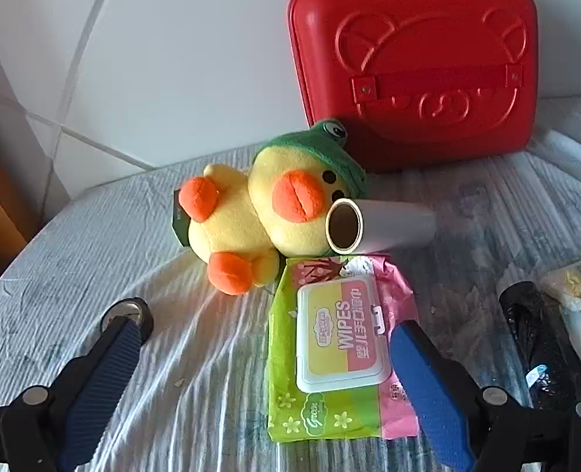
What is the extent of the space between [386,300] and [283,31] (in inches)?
15.92

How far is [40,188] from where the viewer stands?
1.907 feet

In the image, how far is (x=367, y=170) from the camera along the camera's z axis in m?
0.42

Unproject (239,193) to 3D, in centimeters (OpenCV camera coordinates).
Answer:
(-4.7, -3.9, 32.9)

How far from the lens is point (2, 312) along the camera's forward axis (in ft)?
1.26

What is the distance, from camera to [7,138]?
50.1 cm

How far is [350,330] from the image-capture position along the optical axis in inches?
9.70

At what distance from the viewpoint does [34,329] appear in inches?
13.84

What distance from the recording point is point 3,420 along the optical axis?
0.185 ft

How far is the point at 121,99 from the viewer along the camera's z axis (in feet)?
1.64

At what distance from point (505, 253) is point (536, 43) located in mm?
250

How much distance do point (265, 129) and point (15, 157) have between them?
484 millimetres

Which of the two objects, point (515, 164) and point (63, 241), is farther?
point (63, 241)

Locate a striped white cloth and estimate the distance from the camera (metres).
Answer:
(158, 414), 0.258 metres

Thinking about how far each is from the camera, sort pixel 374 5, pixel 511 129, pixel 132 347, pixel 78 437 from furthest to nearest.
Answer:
pixel 511 129 → pixel 374 5 → pixel 132 347 → pixel 78 437

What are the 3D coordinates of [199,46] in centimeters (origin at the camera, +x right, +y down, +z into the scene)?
(-12.9, -27.7, 46.3)

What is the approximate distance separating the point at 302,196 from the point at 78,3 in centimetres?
45.6

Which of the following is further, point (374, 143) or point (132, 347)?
point (374, 143)
